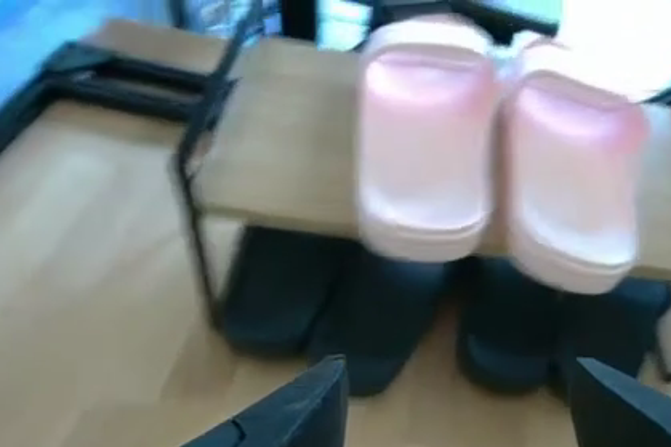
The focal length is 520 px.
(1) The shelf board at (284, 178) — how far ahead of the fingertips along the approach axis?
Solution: About 24.6 centimeters.
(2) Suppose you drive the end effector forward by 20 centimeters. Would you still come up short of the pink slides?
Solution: Yes.
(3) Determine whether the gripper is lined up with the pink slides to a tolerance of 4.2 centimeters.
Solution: Yes.
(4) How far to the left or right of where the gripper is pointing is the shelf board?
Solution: Left 9.6 centimeters.
